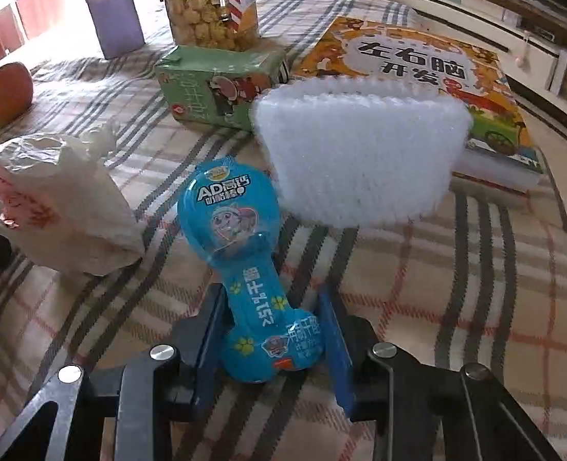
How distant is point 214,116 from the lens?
0.195 meters

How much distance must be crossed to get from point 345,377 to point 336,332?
0.055 feet

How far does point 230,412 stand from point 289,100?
4.35 inches

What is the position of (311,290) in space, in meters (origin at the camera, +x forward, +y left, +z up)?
(0.121, -0.011, -0.023)

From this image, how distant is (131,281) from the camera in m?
0.133

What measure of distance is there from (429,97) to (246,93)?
10.7 centimetres

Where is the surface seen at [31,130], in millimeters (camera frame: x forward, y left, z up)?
(246, 268, 102)

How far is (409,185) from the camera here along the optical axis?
116 mm

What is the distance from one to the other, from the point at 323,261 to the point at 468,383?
0.246 feet

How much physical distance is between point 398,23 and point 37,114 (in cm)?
45.2

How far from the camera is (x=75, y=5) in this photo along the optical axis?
6.735 feet

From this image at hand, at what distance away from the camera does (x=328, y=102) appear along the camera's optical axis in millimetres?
99

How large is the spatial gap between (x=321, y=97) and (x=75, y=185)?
0.106 metres

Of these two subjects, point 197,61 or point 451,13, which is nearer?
point 197,61

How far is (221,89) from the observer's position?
0.175m

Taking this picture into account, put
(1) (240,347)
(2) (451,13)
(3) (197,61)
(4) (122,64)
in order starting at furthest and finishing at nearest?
1. (2) (451,13)
2. (4) (122,64)
3. (3) (197,61)
4. (1) (240,347)

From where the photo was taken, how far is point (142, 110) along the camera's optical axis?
9.03 inches

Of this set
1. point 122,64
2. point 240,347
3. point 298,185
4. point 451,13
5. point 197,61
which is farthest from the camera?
point 451,13

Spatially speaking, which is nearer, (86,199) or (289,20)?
(86,199)

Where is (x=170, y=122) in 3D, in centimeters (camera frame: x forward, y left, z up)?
(21.2, 8.2, 7.9)

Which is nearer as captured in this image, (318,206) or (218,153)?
(318,206)

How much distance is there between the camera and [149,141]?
0.201 m

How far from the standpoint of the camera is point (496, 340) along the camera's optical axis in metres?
0.098
